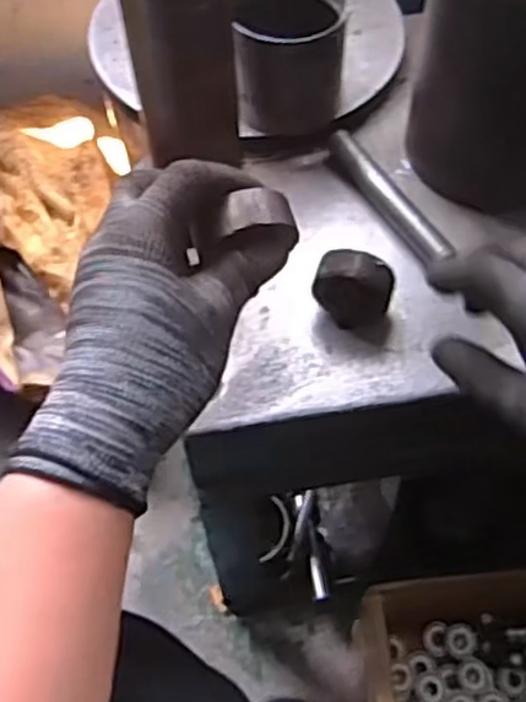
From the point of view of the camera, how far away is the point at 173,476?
0.90 metres

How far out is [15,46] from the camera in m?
1.08

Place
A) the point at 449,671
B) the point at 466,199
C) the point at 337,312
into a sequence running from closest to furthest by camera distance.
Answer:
the point at 337,312
the point at 466,199
the point at 449,671

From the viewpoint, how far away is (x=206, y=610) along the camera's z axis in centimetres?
86.8

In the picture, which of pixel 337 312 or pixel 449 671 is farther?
pixel 449 671

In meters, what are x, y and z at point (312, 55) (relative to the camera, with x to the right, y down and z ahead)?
(0.035, -0.211, 0.540)

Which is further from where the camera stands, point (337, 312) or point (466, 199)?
point (466, 199)

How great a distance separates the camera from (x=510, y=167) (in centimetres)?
54.6

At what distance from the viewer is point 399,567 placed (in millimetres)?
847

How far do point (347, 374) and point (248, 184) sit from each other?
165mm

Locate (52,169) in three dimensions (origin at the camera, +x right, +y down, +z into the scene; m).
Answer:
(-0.264, -0.230, 0.992)

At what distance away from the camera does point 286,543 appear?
805 mm

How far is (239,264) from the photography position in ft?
1.24

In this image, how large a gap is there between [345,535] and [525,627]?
0.20 meters

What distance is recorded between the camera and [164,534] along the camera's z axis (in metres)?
0.90

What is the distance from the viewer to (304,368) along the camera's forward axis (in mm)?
509

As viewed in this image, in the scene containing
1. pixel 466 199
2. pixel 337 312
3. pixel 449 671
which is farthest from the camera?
pixel 449 671

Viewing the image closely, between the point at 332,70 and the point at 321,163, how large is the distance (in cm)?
7.3

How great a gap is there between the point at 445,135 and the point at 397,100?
10.8 centimetres

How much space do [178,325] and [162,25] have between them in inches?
7.50

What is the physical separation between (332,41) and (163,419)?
1.082ft

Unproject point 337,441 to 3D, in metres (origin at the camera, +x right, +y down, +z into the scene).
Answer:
(0.080, 0.091, 0.836)
